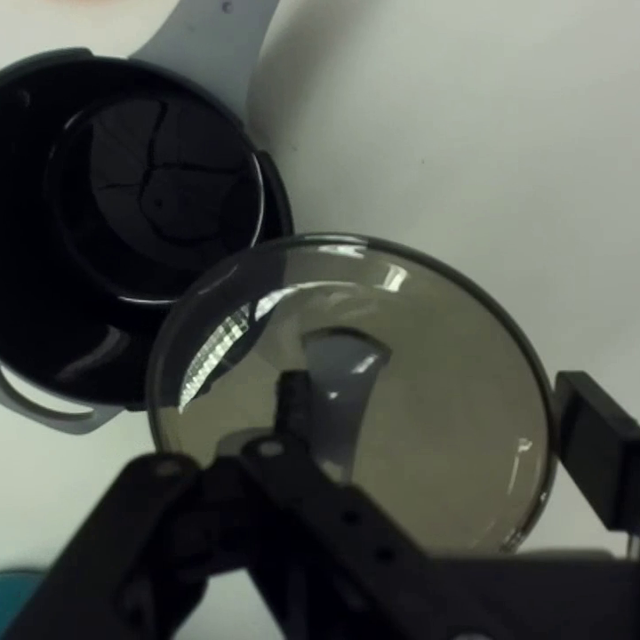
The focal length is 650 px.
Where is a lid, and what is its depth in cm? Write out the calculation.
Position in the image: (338, 308)
Endpoints: (175, 307), (552, 449)
Span in pixels = √((552 - 175)² + (449 - 307)²) = 403 px
Real span ≈ 10.2 cm
Depth = focal length × real span / span in pixels = 650 × 10.2 / 403 = 16.5 cm
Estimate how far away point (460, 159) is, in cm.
27.8
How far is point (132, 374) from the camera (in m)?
0.24
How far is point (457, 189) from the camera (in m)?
0.28
